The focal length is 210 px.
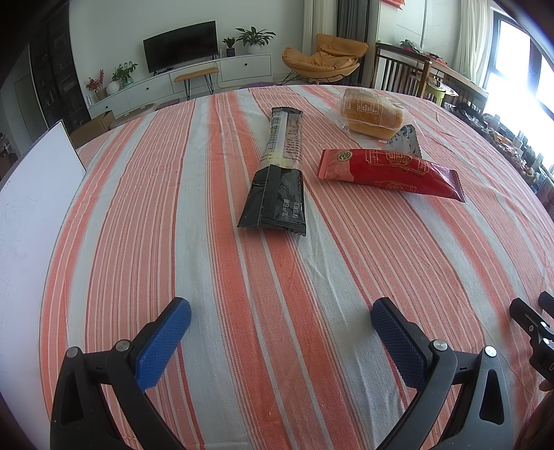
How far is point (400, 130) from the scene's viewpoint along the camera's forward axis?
15.3 cm

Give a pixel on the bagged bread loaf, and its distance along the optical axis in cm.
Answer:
(372, 113), 18.4 cm

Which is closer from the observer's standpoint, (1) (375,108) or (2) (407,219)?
(2) (407,219)

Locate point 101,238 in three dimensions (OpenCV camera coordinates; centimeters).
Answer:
(-15.7, 0.1, 13.9)

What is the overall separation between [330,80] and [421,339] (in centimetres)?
196.8

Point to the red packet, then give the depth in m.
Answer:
(391, 172), 0.147 m

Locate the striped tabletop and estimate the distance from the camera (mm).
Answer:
[145,215], 153 mm

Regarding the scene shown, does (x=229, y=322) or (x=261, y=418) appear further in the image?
(x=229, y=322)

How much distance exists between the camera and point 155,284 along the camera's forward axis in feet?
0.39

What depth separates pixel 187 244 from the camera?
13.6cm

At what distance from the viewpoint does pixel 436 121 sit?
318mm

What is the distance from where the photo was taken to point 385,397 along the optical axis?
78 millimetres

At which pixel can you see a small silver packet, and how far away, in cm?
(407,140), 15.2 cm

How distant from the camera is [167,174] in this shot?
0.608 ft

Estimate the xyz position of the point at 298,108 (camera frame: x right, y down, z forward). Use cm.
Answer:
(2.8, -19.3, 27.7)

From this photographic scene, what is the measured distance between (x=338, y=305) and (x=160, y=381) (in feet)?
0.36

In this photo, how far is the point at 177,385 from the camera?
0.08 meters

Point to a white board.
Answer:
(31, 207)

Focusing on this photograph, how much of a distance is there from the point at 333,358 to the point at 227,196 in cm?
13.5

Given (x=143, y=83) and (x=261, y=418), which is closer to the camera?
(x=261, y=418)

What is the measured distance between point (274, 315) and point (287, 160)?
12.1 cm

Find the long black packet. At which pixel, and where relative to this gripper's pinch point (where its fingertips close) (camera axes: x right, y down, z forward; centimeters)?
(278,182), offset (0.0, -7.4, 1.8)

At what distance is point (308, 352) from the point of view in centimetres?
9.7
